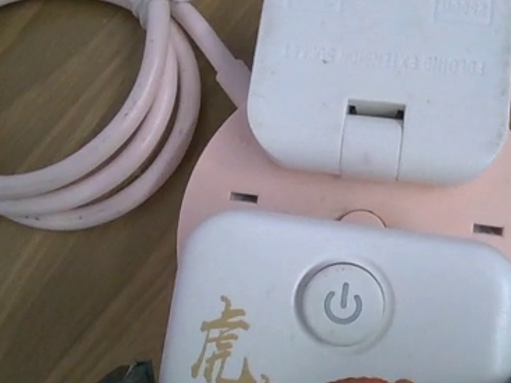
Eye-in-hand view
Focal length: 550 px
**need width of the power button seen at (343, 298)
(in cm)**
About 1.3 centimetres.

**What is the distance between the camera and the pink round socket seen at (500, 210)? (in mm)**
144 millimetres.

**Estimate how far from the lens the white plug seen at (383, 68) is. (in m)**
Depth: 0.137 metres.

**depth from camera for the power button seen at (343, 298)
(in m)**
Approximately 0.085 metres.

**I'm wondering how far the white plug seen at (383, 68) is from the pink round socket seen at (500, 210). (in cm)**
Estimated: 4.8 centimetres.

